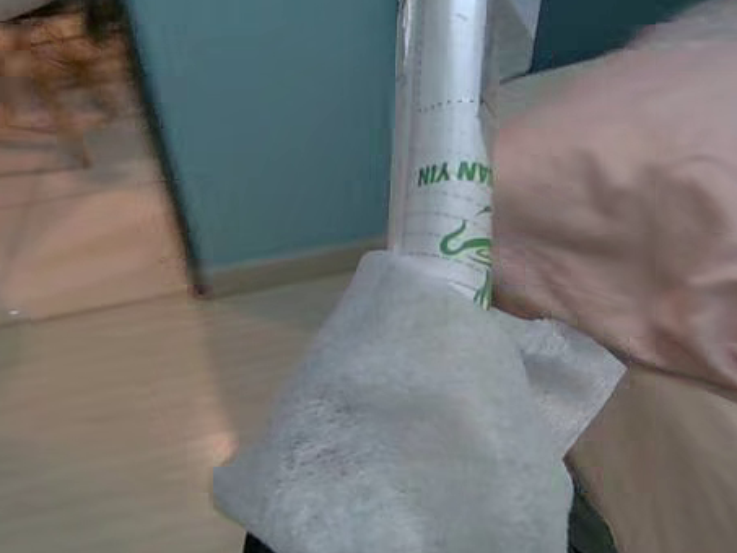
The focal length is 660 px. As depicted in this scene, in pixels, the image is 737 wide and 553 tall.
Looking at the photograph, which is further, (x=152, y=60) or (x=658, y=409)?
(x=152, y=60)

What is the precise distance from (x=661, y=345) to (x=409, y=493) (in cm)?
48.9

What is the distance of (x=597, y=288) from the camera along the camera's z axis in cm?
54.9

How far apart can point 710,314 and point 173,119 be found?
86.7 cm

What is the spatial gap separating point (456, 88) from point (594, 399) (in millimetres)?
53

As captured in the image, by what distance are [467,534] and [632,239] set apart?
0.499 meters

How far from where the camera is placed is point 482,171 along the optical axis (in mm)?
101

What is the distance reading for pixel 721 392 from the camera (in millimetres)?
480

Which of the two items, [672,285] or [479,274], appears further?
[672,285]

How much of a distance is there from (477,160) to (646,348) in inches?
18.33

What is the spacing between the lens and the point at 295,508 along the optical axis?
0.064 metres

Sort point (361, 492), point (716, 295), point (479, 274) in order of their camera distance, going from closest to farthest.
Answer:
point (361, 492) < point (479, 274) < point (716, 295)

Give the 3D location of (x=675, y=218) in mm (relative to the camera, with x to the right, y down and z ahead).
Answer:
(224, -42, 487)

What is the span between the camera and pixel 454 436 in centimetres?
6.5

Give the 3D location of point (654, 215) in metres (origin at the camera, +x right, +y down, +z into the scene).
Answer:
(0.213, -0.045, 0.498)

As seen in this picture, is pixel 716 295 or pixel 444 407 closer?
pixel 444 407

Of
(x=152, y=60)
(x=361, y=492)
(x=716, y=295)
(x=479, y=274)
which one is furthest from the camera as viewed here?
(x=152, y=60)

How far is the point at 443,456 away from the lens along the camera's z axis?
64 mm

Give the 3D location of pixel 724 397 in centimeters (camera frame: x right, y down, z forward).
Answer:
(25.8, 8.8, 47.9)

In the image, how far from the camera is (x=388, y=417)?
2.67 inches

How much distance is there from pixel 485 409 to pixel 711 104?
557 mm

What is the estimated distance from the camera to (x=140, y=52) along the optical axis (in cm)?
102.3

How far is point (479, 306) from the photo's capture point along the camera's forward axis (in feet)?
0.265
